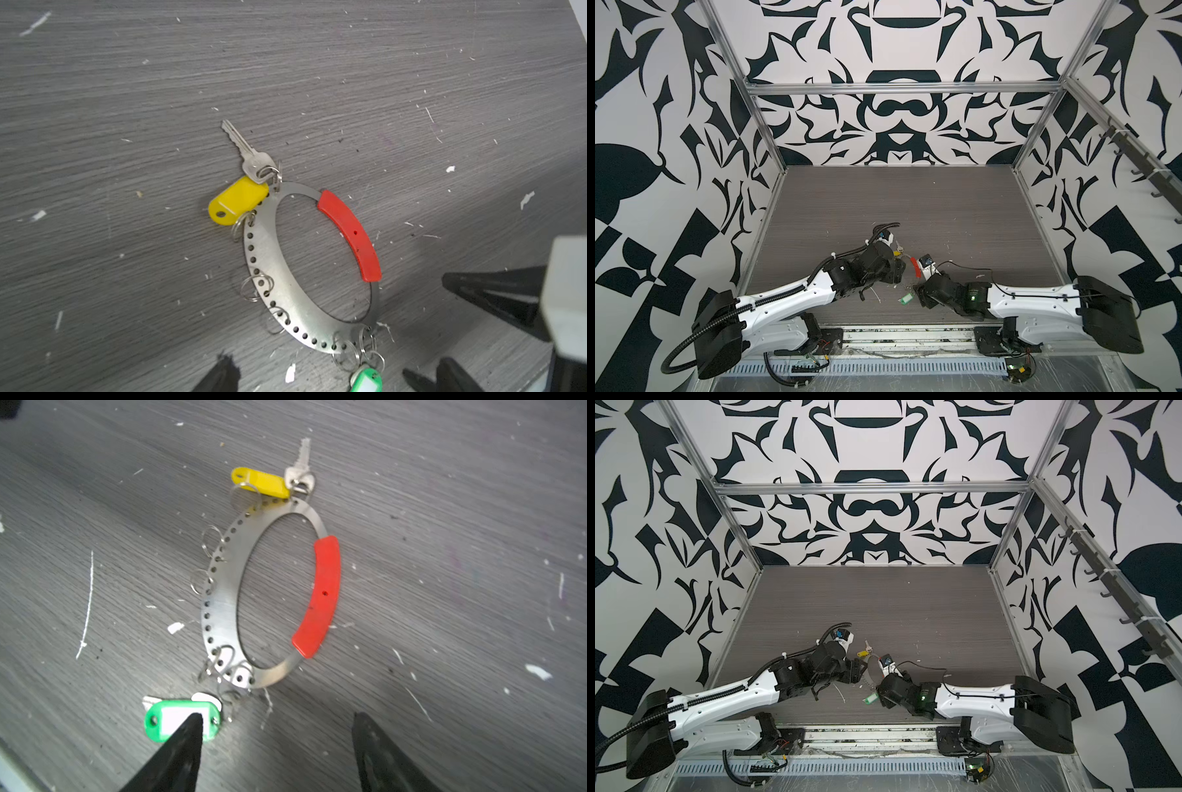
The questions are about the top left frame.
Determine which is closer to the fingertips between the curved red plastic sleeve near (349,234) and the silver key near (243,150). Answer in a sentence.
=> The jaws are nearer to one of the curved red plastic sleeve near (349,234) and the silver key near (243,150), namely the curved red plastic sleeve.
